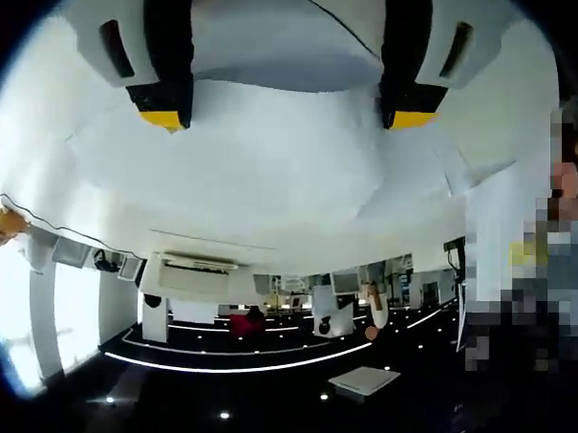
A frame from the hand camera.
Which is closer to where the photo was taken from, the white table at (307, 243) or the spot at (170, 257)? white table at (307, 243)
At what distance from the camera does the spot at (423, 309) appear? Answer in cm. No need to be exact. 434
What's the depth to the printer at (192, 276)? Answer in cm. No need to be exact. 63
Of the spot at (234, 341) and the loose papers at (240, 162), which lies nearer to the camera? loose papers at (240, 162)
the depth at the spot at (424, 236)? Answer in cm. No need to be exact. 39
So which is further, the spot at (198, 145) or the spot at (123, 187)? spot at (123, 187)
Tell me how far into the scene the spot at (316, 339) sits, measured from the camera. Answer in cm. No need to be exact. 517
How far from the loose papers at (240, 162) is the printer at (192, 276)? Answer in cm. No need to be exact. 62
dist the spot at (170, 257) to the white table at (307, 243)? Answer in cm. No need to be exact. 43
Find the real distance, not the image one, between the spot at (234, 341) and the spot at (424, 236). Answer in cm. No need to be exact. 610
